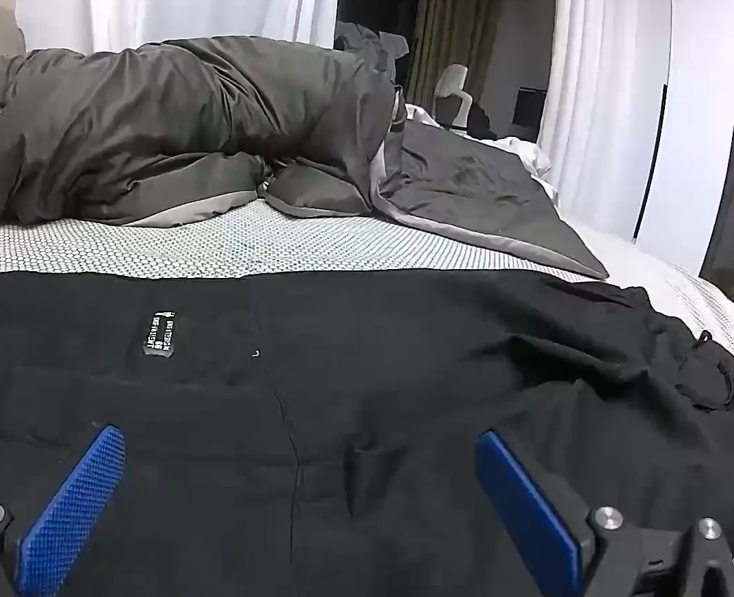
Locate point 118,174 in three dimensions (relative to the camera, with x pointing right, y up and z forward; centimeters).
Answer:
(-35.9, 19.0, 52.1)

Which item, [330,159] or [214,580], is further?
[330,159]

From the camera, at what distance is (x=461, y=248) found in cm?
67.5

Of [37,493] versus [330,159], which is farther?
[330,159]

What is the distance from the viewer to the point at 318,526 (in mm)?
192

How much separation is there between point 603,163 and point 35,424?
2.806 m

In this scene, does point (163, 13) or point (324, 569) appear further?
point (163, 13)

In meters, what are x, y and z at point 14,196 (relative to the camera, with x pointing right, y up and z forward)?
(-0.537, 0.172, 0.469)

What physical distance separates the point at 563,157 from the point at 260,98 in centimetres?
207.2

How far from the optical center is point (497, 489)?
0.095m

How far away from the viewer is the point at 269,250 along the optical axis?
1.695 ft

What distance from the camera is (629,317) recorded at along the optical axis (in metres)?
0.468

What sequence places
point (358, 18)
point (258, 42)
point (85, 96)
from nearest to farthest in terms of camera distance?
point (85, 96)
point (258, 42)
point (358, 18)

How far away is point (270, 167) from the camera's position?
737mm

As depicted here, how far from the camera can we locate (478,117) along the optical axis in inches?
116.38

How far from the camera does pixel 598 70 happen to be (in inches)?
81.47

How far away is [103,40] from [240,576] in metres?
1.992

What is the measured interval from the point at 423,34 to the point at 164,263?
4.767m

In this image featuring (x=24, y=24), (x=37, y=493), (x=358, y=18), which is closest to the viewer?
(x=37, y=493)

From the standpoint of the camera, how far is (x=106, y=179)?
51.4 cm

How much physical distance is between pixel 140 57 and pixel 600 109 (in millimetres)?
2534

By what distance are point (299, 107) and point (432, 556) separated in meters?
0.730

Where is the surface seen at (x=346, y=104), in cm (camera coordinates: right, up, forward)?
(-2.8, 35.8, 71.8)
